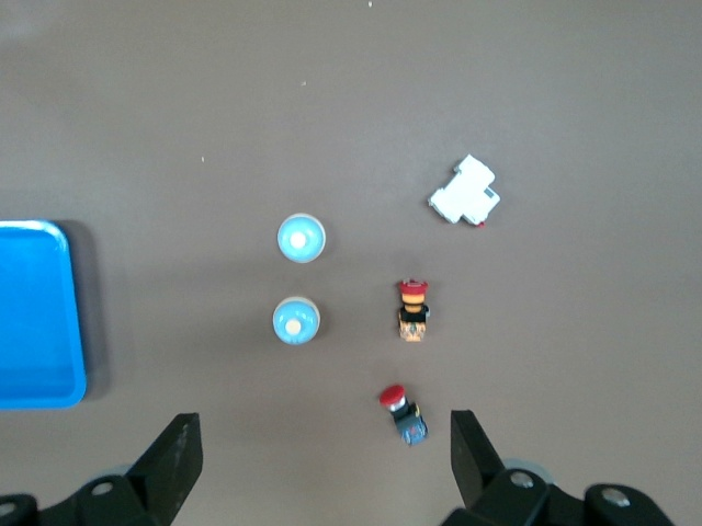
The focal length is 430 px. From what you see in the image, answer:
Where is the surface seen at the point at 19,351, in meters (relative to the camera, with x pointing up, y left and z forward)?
(-0.126, 0.486, 0.610)

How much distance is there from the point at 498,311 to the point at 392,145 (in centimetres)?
26.8

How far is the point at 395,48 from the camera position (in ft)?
1.77

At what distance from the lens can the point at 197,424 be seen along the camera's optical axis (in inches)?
6.19

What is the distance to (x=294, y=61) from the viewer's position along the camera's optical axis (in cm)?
54.6

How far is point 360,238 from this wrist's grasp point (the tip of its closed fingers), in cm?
42.3

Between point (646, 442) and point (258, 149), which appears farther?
point (646, 442)

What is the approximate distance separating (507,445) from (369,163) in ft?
1.46

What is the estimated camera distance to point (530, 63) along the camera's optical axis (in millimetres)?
536

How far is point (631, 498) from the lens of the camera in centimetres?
9.3

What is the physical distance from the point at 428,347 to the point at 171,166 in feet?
1.41

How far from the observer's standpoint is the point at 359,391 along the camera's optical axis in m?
0.61

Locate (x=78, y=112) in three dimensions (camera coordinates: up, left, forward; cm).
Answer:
(20.5, 36.9, 56.4)

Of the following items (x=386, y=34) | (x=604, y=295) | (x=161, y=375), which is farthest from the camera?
(x=161, y=375)

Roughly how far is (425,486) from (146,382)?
436mm

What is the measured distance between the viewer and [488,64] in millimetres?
538

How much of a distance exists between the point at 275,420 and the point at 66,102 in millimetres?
524

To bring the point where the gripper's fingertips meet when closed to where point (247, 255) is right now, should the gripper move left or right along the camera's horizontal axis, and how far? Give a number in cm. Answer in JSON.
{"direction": "left", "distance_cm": 13.5}

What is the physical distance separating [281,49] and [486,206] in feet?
1.08

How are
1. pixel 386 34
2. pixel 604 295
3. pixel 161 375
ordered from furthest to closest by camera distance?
pixel 161 375
pixel 604 295
pixel 386 34

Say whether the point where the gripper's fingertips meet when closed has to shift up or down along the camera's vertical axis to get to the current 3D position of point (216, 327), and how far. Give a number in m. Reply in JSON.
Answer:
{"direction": "down", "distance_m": 0.029}

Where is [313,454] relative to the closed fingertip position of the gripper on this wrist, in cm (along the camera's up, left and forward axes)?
(-22.0, 4.9, 45.9)

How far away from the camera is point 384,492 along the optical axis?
62.8 centimetres

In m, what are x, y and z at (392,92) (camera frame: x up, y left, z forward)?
(0.223, -0.050, 0.547)

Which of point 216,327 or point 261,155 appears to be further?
point 216,327

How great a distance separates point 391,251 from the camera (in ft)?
1.89

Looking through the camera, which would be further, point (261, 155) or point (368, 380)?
point (368, 380)
